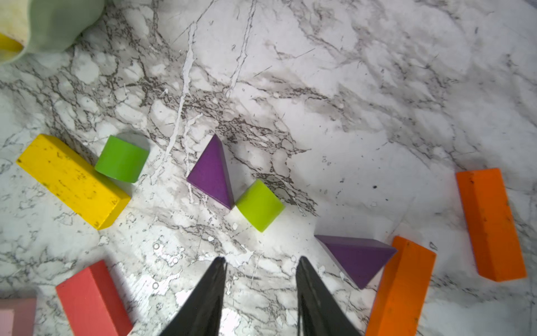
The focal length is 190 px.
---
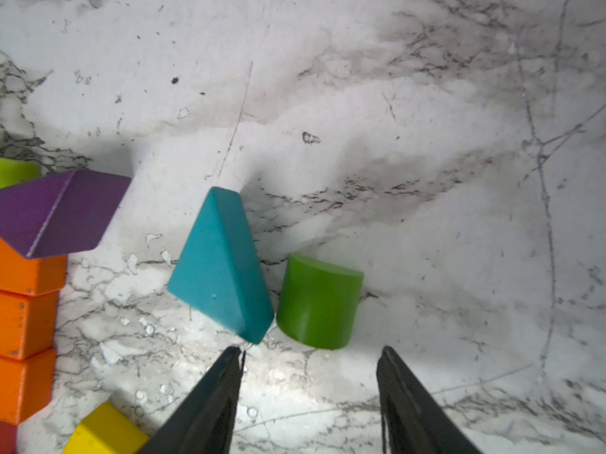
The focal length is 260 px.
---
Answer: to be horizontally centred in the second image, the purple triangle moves right.
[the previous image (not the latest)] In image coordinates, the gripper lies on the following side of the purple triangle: left.
